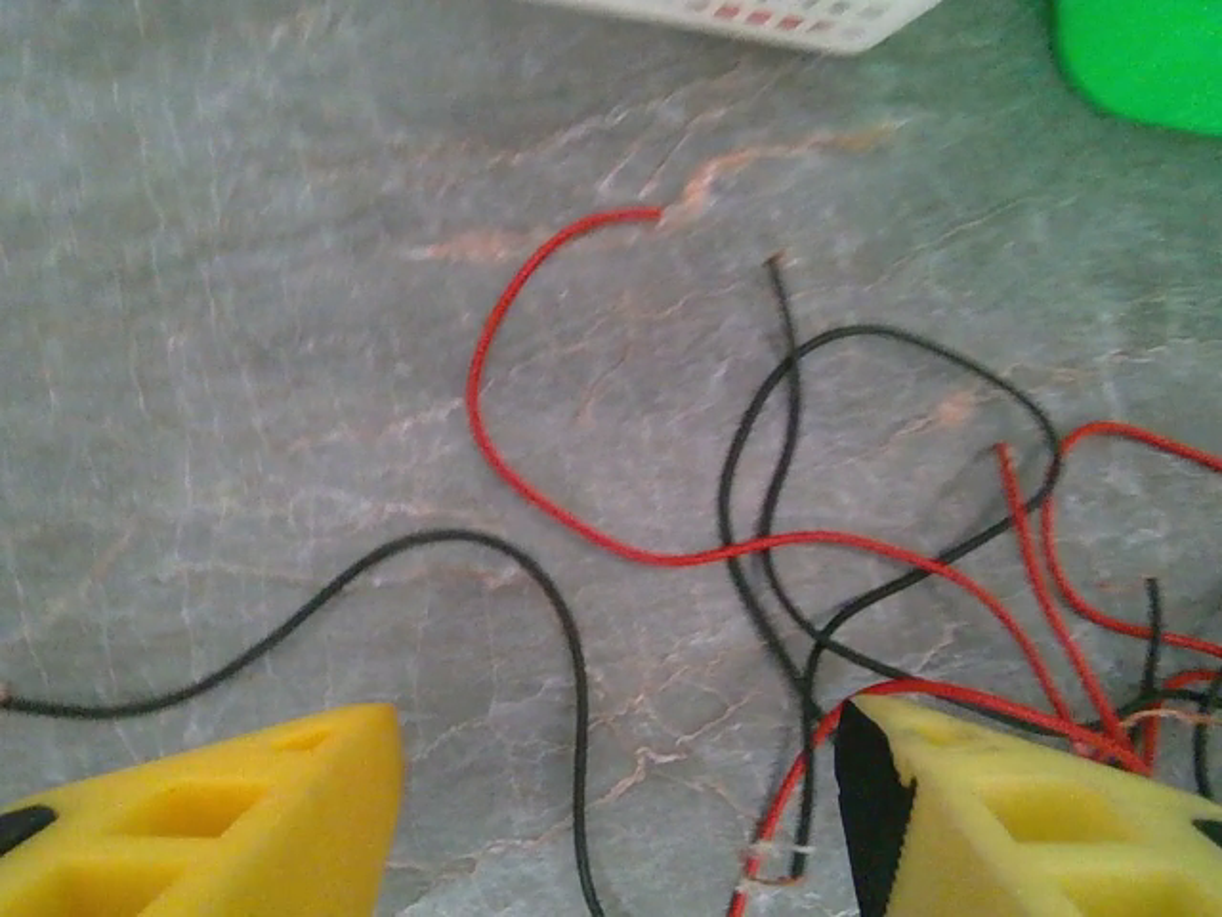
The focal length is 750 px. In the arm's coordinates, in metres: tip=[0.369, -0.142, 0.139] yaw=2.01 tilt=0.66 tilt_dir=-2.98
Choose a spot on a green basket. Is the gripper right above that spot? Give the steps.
Green basket: pixel (1142, 58)
Where the gripper would land: (523, 659)
Error right in the image ≈ 0.197 m
Error up in the image ≈ 0.189 m
Image right, in the arm's axes = (cos(yaw), sin(yaw)) = (cos(2.01), sin(2.01)) = (-0.425, 0.905)
Image up, in the arm's axes = (-sin(yaw), cos(yaw)) = (-0.905, -0.425)
Move = error right * image right + error up * image up = 0.197 * (-0.425, 0.905) + 0.189 * (-0.905, -0.425) = (-0.255, 0.098) m
Goal = tip + move = (0.369, -0.142) + (-0.255, 0.098) = (0.114, -0.044) m
Length of the move = sqrt((-0.255)^2 + 0.098^2) = 0.273 m
Lined up (within 0.02 m)? 0.273 >= 0.02, so no
